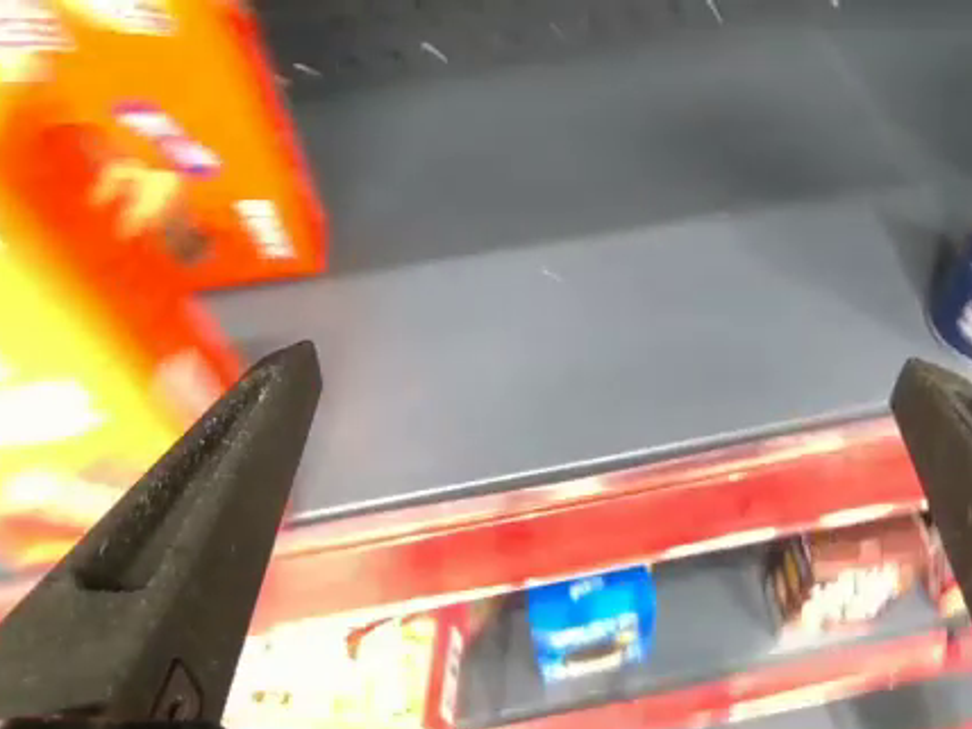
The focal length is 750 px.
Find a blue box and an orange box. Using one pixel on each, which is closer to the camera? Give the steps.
Blue box: at (589, 614), depth ≈ 55.6 cm
Orange box: at (26, 362), depth ≈ 19.0 cm
Compare the depths: 19.0 < 55.6
Closer to the camera: orange box
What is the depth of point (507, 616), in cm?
68.6
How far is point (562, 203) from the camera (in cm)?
37.7
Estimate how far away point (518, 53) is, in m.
0.46
